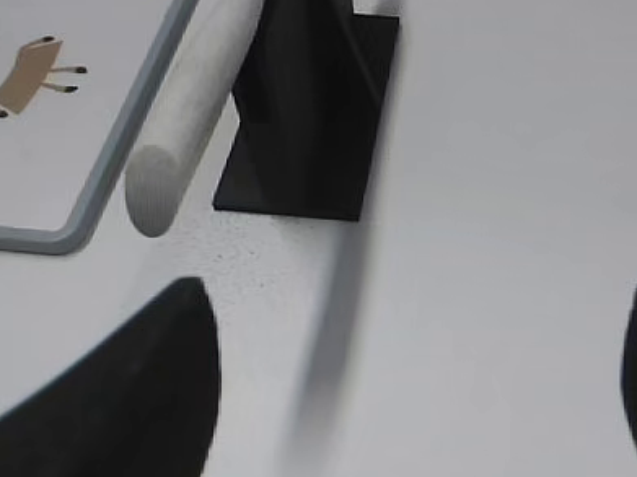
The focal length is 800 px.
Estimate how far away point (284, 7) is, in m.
0.346
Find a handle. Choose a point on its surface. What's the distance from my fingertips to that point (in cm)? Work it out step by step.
Where the fingertips would meet: pixel (425, 338), depth ≈ 12.1 cm
Handle: pixel (178, 127), depth ≈ 26.1 cm
Ahead = object depth - fingertip depth = 26.1 - 12.1 = 14.0 cm
Right of the fingertips ≈ -8.2 cm
Down from the fingertips ≈ -3.9 cm
Distance = sqrt(ahead^2 + right^2 + down^2) = sqrt(14.0^2 + (-8.2)^2 + (-3.9)^2) = 16.7 cm
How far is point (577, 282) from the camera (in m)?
0.388
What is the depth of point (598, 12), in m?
0.507
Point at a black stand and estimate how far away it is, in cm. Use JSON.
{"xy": [316, 70], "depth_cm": 41.0}
